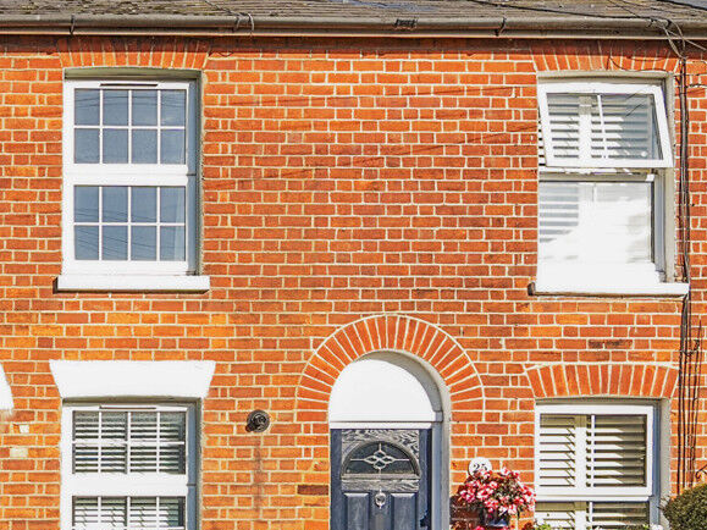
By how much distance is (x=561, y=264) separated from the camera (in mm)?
11817

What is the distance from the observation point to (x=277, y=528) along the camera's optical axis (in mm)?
10842

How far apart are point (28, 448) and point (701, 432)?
566 cm

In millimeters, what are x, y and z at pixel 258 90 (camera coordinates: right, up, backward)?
(-819, 1468, -11272)

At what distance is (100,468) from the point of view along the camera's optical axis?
10803mm

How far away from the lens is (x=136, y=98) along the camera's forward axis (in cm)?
1124

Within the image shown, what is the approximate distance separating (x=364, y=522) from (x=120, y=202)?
3444mm

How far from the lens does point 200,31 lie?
36.4ft

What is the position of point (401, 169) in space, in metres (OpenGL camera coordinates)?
(0.38, 0.80, -11.46)

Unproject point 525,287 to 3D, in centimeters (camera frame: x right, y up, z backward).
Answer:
(143, -21, -1151)

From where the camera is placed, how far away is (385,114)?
1149 cm

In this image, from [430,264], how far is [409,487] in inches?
75.5

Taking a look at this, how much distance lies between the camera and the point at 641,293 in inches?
457

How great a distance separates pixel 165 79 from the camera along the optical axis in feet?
37.0

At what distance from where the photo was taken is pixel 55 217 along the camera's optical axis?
10.8m

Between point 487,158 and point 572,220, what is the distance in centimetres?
95

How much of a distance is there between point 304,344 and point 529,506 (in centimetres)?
228

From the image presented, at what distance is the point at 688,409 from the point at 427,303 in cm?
237
